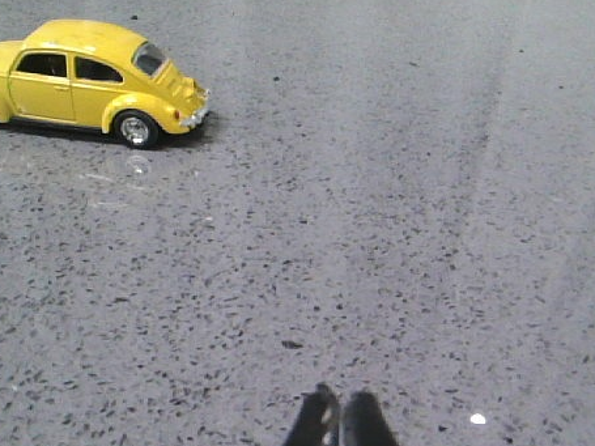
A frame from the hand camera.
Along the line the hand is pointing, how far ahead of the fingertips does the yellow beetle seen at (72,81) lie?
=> 0.175 m
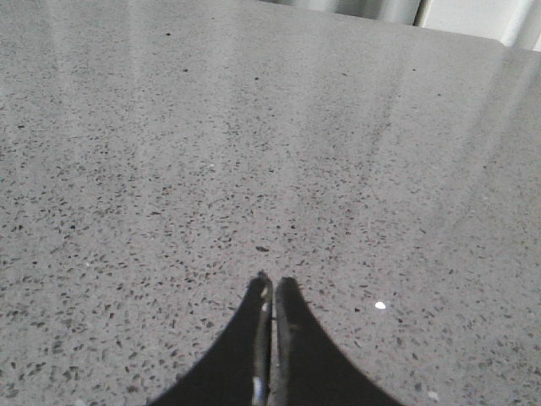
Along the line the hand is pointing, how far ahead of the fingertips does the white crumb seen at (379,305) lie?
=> 0.048 m
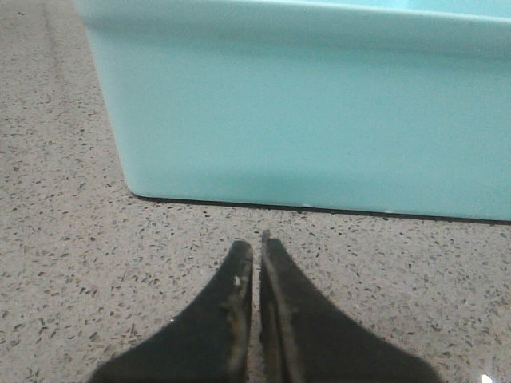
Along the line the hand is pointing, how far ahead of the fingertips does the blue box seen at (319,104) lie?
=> 0.065 m
